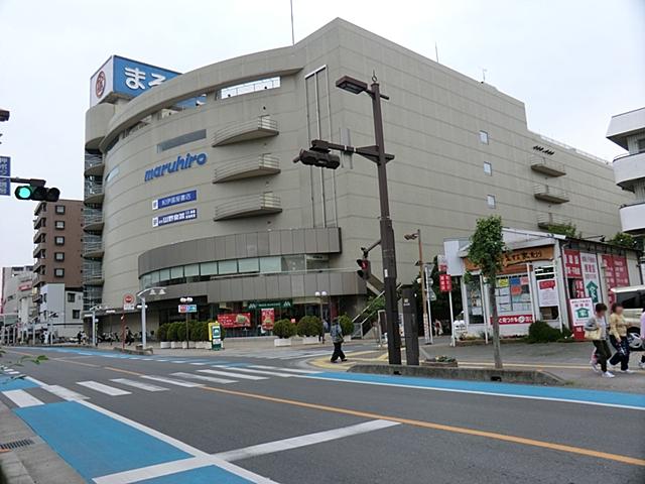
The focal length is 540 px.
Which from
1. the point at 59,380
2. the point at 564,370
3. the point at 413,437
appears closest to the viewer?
the point at 413,437

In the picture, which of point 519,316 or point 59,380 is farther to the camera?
point 519,316

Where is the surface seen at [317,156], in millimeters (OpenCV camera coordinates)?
(-127, -2376, 15023)

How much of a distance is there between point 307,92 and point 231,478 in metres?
49.4

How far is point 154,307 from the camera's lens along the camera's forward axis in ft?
192

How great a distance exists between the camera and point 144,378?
17.2 m

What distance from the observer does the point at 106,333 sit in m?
71.1

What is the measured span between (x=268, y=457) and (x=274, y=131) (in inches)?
1890

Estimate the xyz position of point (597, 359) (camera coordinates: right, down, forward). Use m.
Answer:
(6.17, 2.64, 12.10)

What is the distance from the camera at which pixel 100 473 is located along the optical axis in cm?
621

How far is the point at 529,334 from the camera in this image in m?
21.0

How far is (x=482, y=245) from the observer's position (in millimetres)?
13734

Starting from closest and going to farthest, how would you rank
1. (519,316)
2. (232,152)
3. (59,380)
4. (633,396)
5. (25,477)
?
(25,477), (633,396), (59,380), (519,316), (232,152)

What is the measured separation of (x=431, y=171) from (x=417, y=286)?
1504 centimetres

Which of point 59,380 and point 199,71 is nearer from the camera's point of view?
point 59,380

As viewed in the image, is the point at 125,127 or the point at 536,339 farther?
the point at 125,127

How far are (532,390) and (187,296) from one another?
1738 inches

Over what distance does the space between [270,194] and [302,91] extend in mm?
10592

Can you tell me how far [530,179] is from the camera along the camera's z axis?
6975 cm

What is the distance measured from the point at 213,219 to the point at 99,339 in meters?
28.4

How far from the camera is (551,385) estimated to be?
36.3ft

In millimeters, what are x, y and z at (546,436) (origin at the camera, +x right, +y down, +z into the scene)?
(2804, 2426, 6734)

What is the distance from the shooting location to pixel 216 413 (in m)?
9.65
